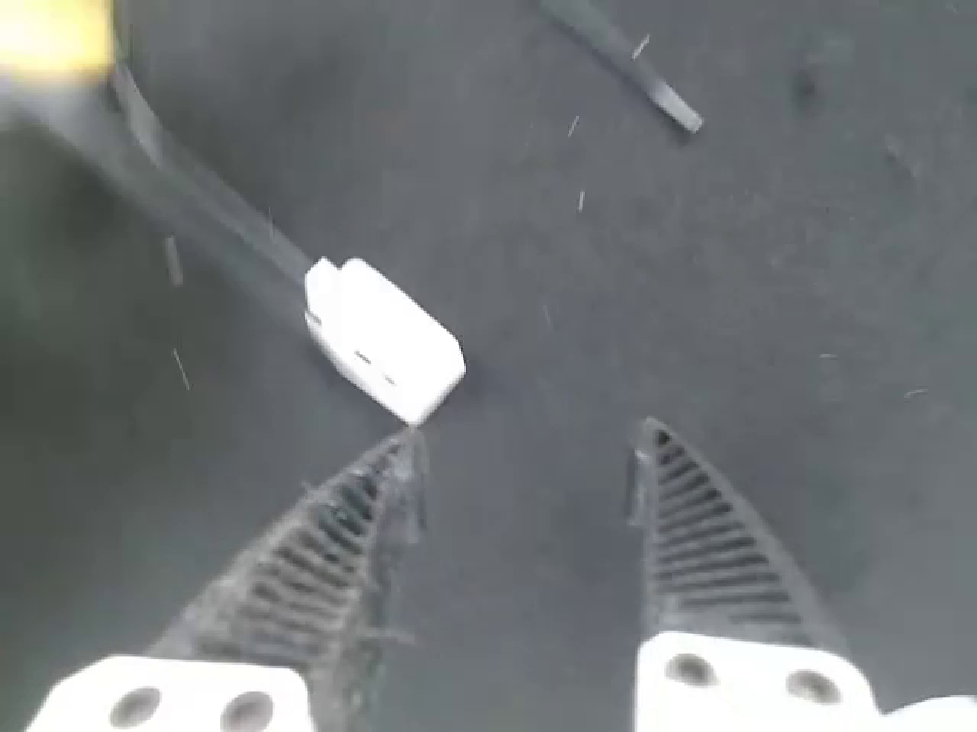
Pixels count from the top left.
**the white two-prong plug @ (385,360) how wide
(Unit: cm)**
It's about 3.5 cm across.

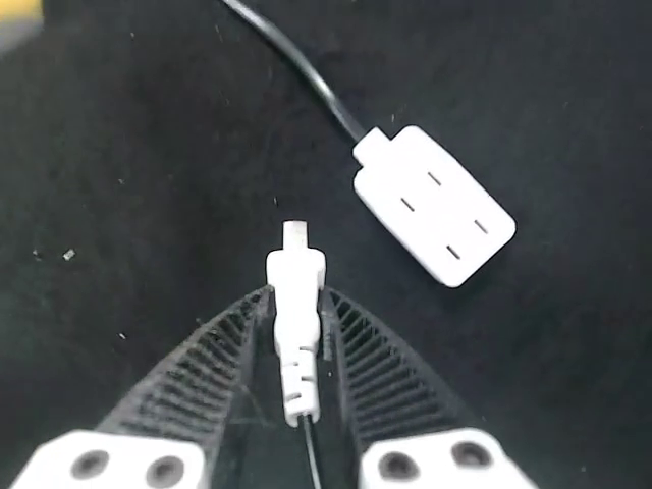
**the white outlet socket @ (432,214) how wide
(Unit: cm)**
It's about 3.0 cm across.

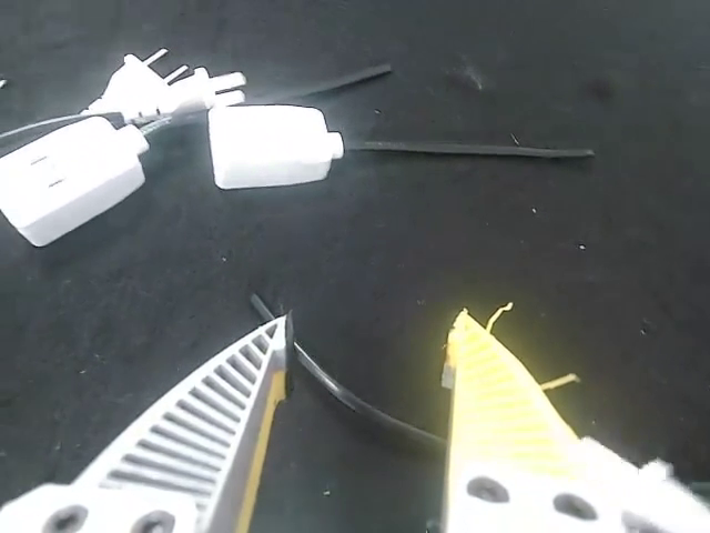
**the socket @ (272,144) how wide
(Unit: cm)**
It's about 3.6 cm across.

